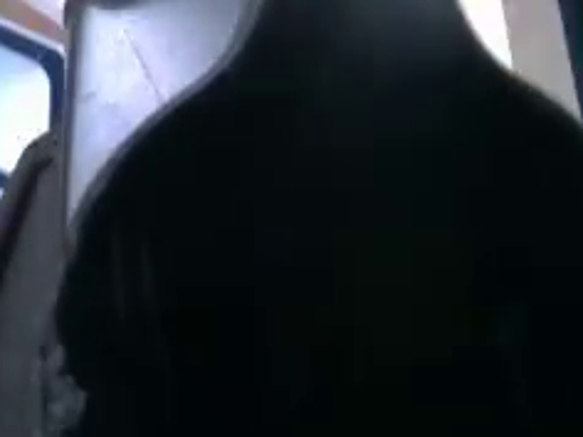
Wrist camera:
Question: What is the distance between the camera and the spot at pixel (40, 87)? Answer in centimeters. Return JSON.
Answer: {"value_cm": 39.5}

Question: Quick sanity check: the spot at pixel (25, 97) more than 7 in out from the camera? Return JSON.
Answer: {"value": true}

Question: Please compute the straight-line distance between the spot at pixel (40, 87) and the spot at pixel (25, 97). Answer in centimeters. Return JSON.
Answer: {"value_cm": 1.1}

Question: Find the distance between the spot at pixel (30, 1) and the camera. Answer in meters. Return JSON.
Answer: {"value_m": 0.445}

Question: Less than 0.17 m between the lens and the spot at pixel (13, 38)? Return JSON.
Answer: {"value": false}

